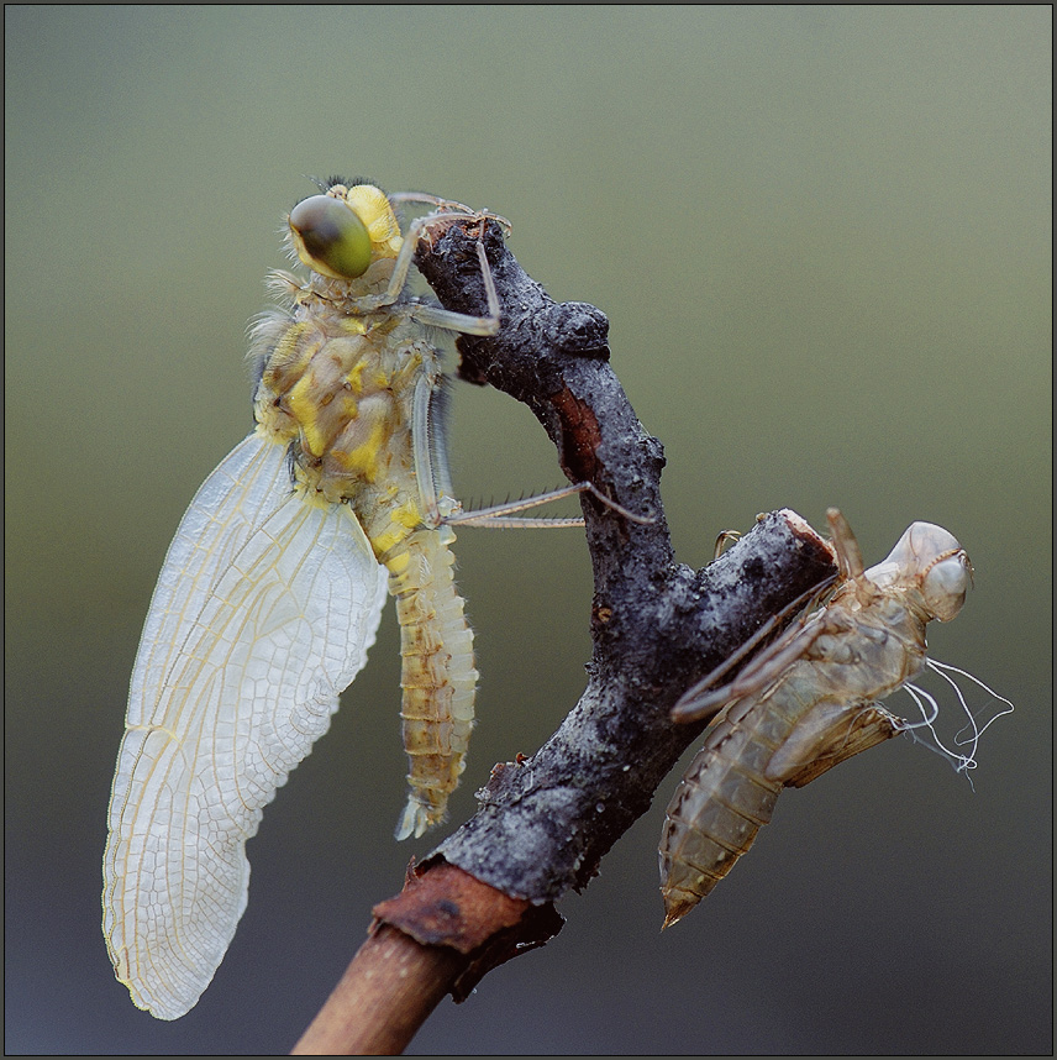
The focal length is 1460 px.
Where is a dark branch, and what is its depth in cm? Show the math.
Pixel: (624, 667)
Opposite edges: (408, 1038), (605, 321)
Span in the image = √((605 - 408)² + (1038 - 321)²) = 744 px
Physical span ≈ 2.4 cm
Distance from the camera = focal length · physical span / span in the image = 1460 · 2.4 / 744 = 4.7 cm
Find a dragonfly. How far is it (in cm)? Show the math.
Pixel: (294, 586)
Opposite edges: (158, 1012), (424, 197)
Span in the image = √((424 - 158)² + (1012 - 197)²) = 857 px
Physical span ≈ 3.5 cm
Distance from the camera = focal length · physical span / span in the image = 1460 · 3.5 / 857 = 6.0 cm
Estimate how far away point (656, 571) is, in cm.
4.7
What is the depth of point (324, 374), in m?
0.06
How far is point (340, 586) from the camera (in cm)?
6.0
